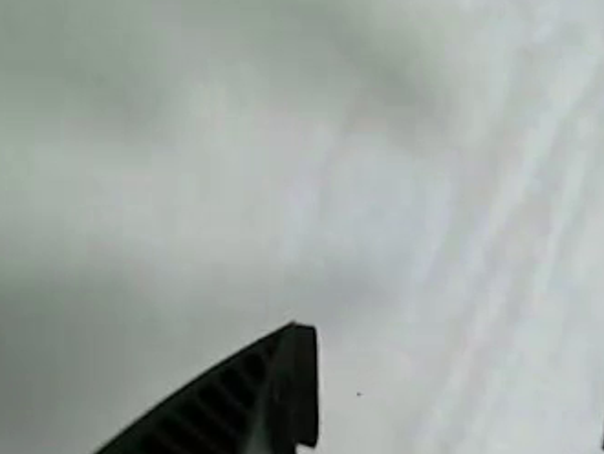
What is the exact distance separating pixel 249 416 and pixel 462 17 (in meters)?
0.074

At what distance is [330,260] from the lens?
0.159 m

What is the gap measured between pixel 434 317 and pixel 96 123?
7.5 cm

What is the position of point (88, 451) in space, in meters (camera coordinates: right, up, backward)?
(-0.046, -0.049, -0.183)

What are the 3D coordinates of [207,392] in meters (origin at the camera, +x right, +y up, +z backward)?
(-0.013, -0.023, -0.115)

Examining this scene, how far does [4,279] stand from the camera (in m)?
0.163

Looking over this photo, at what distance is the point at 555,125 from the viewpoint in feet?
0.478

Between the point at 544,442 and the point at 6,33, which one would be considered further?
the point at 544,442

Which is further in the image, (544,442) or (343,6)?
(544,442)

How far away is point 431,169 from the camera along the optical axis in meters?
0.150

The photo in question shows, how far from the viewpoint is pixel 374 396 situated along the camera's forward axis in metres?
0.174

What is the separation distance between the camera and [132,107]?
0.480ft

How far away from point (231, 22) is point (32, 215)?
0.173 ft

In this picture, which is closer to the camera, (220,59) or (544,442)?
(220,59)

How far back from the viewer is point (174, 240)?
158 mm

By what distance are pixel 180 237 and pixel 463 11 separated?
0.066 m

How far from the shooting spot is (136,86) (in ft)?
0.474

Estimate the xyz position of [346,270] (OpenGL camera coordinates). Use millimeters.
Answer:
(9, -8, -160)

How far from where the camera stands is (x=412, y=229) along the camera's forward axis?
156 millimetres

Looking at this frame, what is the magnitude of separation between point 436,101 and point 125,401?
90 millimetres
